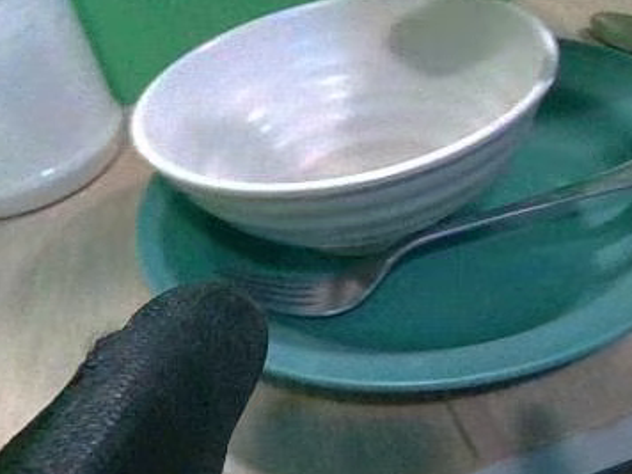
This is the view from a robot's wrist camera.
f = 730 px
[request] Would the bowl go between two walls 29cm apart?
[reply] Yes.
